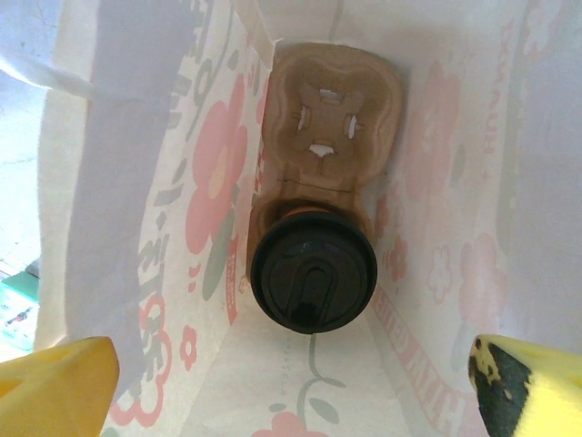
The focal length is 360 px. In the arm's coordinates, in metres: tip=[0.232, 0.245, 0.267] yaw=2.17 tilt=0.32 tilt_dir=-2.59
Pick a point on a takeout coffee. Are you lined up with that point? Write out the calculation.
Takeout coffee: at (315, 271)
Going straight down, the gripper lands at: (287, 242)
Gap right in the picture ≈ 0.018 m
Gap up in the picture ≈ -0.020 m
Picture right, in the arm's axes = (cos(yaw), sin(yaw)) = (cos(2.17), sin(2.17)) = (-0.564, 0.826)
Picture up, in the arm's axes = (-sin(yaw), cos(yaw)) = (-0.826, -0.564)
Move = gap right × picture right + gap up × picture up = 0.018 × (-0.564, 0.826) + (-0.020) × (-0.826, -0.564) = (0.006, 0.026) m
Target = tip + move = (0.232, 0.245) + (0.006, 0.026) = (0.238, 0.271) m
Length of the move = √(0.006² + 0.026²) = 0.027 m
Lined up (within 0.02 m)? 0.027 ≥ 0.02, so no
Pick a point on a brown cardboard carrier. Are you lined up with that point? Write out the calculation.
Brown cardboard carrier: at (333, 118)
Going straight down, the gripper lands at: (287, 242)
Gap right in the picture ≈ 0.043 m
Gap up in the picture ≈ 0.093 m
Picture right, in the arm's axes = (cos(yaw), sin(yaw)) = (cos(2.17), sin(2.17)) = (-0.564, 0.826)
Picture up, in the arm's axes = (-sin(yaw), cos(yaw)) = (-0.826, -0.564)
Move = gap right × picture right + gap up × picture up = 0.043 × (-0.564, 0.826) + 0.093 × (-0.826, -0.564) = (-0.101, -0.017) m
Target = tip + move = (0.232, 0.245) + (-0.101, -0.017) = (0.131, 0.228) m
Length of the move = √((-0.101)² + (-0.017)²) = 0.102 m
Lined up (within 0.02 m)? 0.102 ≥ 0.02, so no
